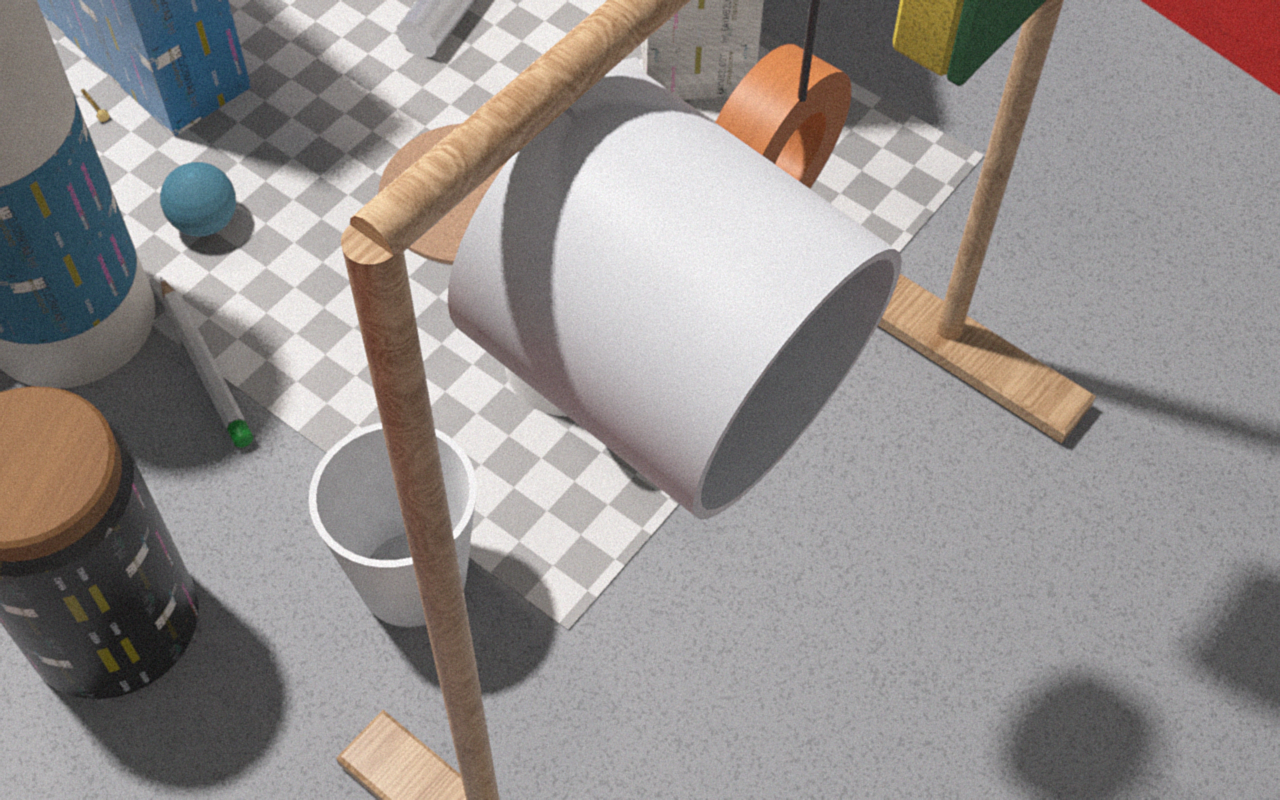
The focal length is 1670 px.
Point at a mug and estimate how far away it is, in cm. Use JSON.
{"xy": [669, 289], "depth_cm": 37.8}
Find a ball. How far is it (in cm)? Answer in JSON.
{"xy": [198, 199], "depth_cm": 87.8}
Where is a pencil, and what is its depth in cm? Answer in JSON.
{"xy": [206, 366], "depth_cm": 85.2}
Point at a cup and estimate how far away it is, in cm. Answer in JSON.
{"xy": [376, 523], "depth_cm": 79.2}
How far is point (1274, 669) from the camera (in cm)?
78.1
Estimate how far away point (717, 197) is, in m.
0.386
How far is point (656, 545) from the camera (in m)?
0.812
